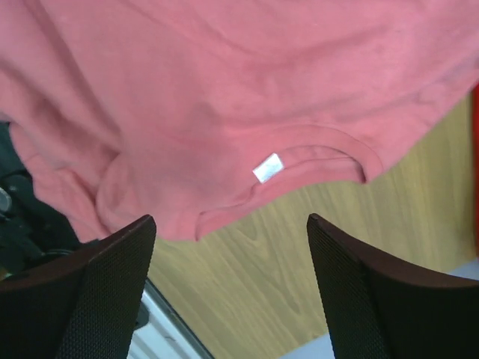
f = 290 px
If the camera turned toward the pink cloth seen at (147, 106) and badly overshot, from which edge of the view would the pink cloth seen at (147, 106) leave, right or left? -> right
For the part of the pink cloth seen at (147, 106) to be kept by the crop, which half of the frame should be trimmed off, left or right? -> right
